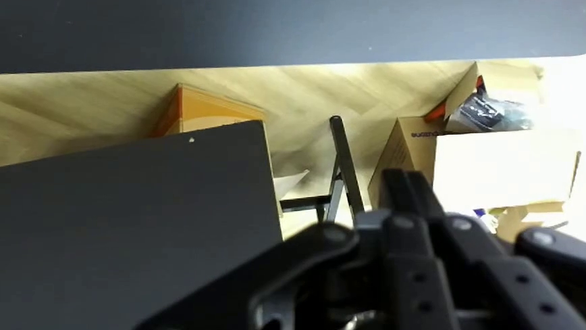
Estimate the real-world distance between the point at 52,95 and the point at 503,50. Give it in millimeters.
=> around 1369 millimeters
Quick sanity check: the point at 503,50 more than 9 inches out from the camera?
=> yes
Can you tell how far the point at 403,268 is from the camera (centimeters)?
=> around 10.0 centimeters
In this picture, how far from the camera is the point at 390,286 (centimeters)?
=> around 9.5 centimeters
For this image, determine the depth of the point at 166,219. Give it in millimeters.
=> around 772 millimeters
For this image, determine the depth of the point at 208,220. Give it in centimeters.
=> around 77.0 centimeters
